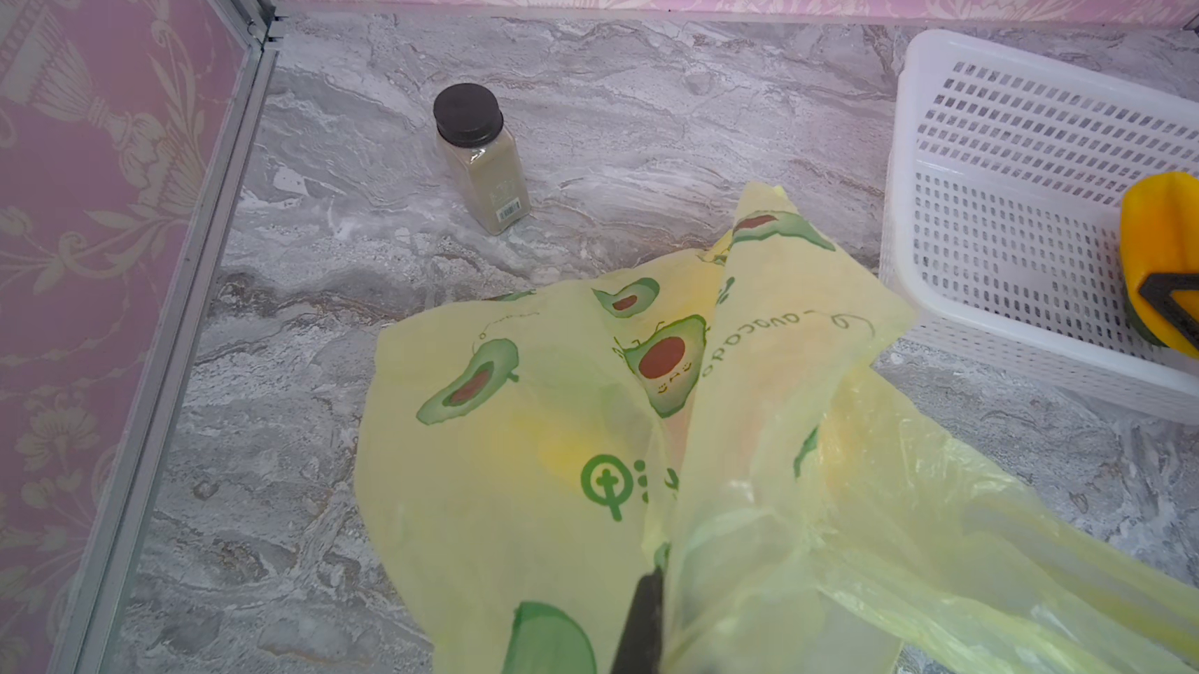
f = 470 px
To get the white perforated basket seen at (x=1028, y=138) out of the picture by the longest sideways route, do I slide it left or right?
left
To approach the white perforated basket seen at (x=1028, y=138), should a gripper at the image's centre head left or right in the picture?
right
